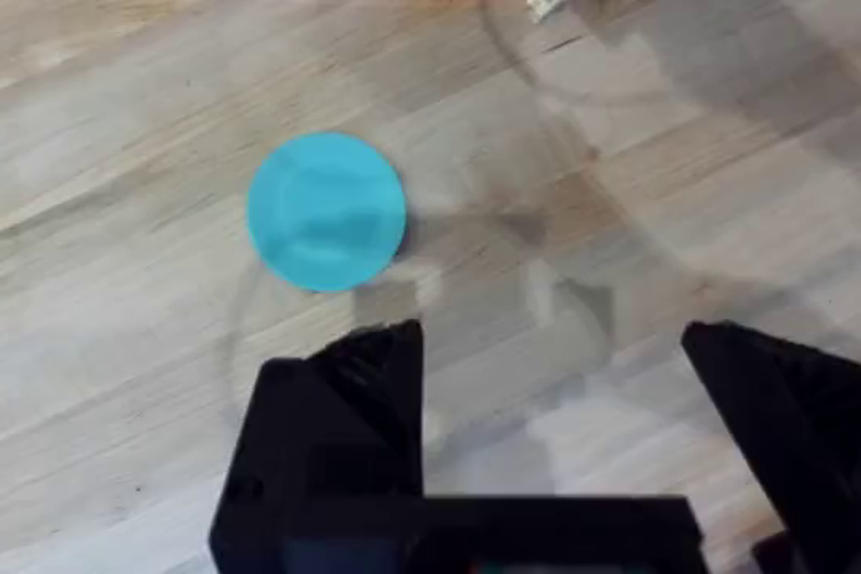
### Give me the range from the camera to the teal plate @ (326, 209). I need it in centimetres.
42.3 cm.

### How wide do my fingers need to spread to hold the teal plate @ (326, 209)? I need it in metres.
0.115 m.

